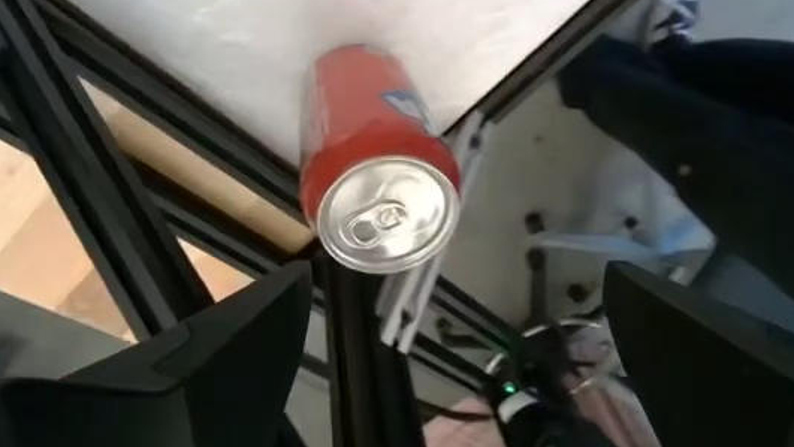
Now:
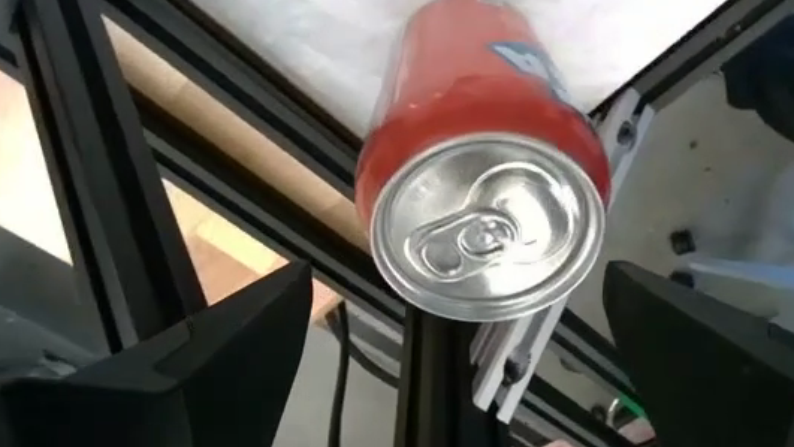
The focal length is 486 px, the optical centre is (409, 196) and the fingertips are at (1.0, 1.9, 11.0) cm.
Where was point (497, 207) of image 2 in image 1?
[395, 198]
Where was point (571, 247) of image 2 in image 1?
[440, 221]
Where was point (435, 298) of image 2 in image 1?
[360, 260]
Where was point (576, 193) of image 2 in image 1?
[441, 188]
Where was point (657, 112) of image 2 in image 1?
[497, 124]
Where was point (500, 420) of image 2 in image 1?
[401, 352]
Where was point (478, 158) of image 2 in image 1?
[382, 171]
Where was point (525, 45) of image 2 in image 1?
[404, 93]
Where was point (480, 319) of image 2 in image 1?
[388, 271]
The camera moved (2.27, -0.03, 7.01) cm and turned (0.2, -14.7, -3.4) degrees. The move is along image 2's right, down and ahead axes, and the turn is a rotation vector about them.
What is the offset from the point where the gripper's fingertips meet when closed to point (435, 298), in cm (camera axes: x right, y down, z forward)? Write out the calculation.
Match in image 1: (360, 260)
Lens distortion: small
Corrected for the turn = (360, 260) rotated by (-0.2, 14.7, 3.4) degrees = (482, 263)
Parallax in x = 482 − 435 = 47 px
Pixels from centre = 482 − 409 = 73 px
Depth = (focal length × move right − pixels from centre × move ahead) / parallax = (486 × 2.27 − 73 × 7.01) / 47 = (1103.22 − 511.73) / 47 = 591.49 / 47 = 12.6 cm
Right of the camera = (x − centre x) × depth / focal length = (435 − 409) × 12.6 / 486 = 0.7 cm
Down from the camera = (y − centre y) × depth / focal length = (298 − 196) × 12.6 / 486 = 2.6 cm
From the fingertips = (right, down, depth) − fingertips = (0.7, 2.6, 12.6) − (1.0, 1.9, 11.0) = (-0.3, 0.7, 1.6) cm
Would closing now pinch that exact spot? maybe
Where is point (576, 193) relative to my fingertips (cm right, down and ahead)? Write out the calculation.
Match in image 1: (441, 188)
Lens distortion: small
Corrected for the turn = (441, 188) rotated by (-0.2, 14.7, 3.4) degrees = (572, 195)
Parallax in x = 572 − 576 = -4 px, too small to triangulate
Depth ≈ 11.2 cm
Right of the camera = (x − centre x) × depth / focal length = (576 − 409) × 11.2 / 486 = 3.8 cm
Down from the camera = (y − centre y) × depth / focal length = (193 − 196) × 11.2 / 486 = -0.1 cm
From the fingertips = (right, down, depth) − fingertips = (3.8, -0.1, 11.2) − (1.0, 1.9, 11.0) = (2.8, -2.0, 0.2) cm
Would closing now pinch that exact spot? maybe
